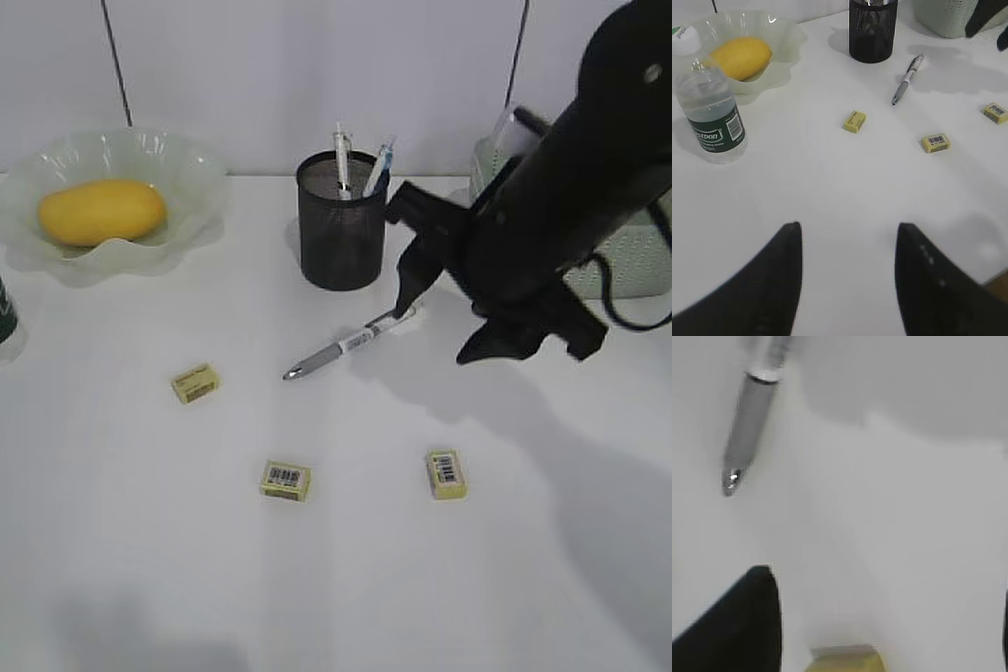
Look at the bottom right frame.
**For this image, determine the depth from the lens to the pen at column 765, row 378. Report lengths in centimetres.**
21.6

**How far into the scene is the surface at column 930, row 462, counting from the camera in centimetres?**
19.8

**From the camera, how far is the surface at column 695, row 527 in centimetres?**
26.0

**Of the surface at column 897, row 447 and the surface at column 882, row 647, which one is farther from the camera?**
surface at column 882, row 647

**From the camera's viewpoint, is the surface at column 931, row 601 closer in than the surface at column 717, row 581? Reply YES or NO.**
YES

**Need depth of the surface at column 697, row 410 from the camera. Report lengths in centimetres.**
23.7

